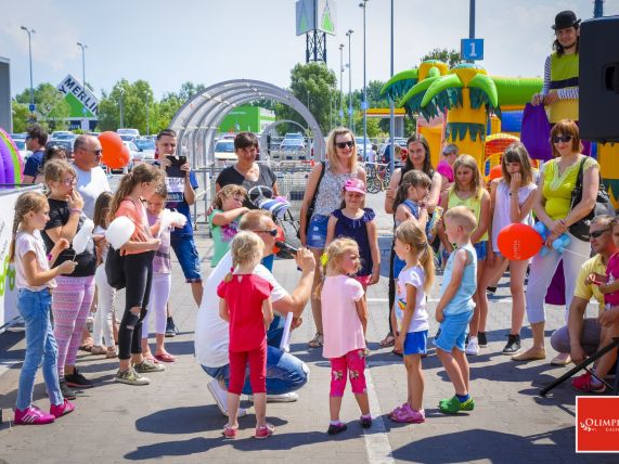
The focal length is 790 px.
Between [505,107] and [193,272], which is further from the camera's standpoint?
[505,107]

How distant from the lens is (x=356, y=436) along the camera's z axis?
516 cm

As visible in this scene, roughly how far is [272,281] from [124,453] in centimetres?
141

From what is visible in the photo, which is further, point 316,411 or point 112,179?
point 112,179

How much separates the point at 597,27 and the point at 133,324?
401cm

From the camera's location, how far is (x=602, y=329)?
6.04 m

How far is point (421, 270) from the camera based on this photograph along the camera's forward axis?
217 inches

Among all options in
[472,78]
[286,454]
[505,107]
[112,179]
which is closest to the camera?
[286,454]

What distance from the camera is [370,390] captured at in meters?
6.18

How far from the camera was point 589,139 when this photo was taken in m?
5.41

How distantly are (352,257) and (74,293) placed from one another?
7.29ft

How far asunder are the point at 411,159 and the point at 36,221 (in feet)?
12.2

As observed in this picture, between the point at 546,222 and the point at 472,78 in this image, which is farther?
the point at 472,78

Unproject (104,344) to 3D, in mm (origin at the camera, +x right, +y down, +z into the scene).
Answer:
(-1989, 1089, 7610)

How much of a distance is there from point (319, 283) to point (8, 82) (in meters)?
25.9

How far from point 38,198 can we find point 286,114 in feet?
192

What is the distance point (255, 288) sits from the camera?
4.90m

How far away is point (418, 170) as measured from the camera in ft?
24.2

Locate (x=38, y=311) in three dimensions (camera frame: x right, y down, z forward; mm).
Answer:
(-1824, 536, 5269)

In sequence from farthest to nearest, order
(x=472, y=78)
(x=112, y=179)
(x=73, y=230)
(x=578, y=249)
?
(x=112, y=179), (x=472, y=78), (x=578, y=249), (x=73, y=230)

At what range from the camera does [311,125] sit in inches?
568

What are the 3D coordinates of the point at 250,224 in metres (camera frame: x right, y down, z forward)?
(-0.40, -0.05, 5.33)

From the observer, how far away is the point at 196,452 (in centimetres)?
487
